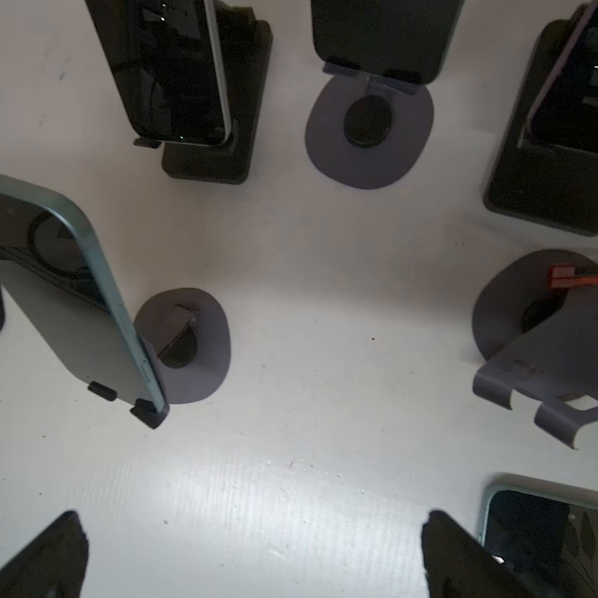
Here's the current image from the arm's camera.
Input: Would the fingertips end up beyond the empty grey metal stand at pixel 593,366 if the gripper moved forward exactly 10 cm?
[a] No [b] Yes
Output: b
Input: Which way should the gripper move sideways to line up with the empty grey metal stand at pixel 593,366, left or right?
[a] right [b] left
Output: a
